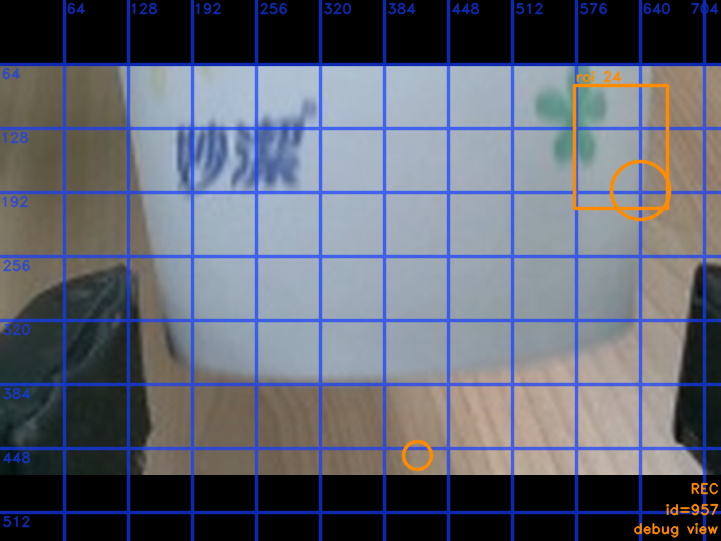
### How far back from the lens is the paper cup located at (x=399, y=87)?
2.9 inches

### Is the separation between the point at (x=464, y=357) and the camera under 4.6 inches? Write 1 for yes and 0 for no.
1

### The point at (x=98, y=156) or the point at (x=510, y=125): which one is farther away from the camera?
the point at (x=98, y=156)

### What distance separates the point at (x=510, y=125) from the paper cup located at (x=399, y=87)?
0.4 inches

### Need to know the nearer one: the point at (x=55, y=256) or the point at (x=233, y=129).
the point at (x=233, y=129)

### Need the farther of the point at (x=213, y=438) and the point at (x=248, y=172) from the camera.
the point at (x=213, y=438)

